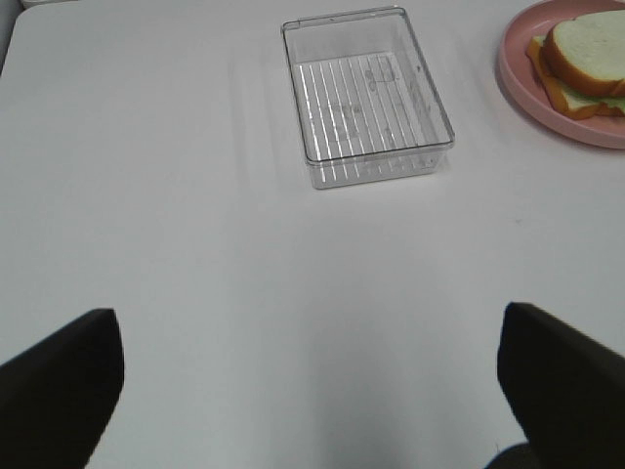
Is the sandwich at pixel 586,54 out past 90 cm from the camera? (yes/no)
no
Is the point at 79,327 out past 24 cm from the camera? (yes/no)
no
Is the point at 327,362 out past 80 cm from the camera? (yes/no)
no
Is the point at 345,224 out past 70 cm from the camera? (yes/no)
no
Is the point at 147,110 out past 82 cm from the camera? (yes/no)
no
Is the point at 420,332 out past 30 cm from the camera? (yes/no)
yes
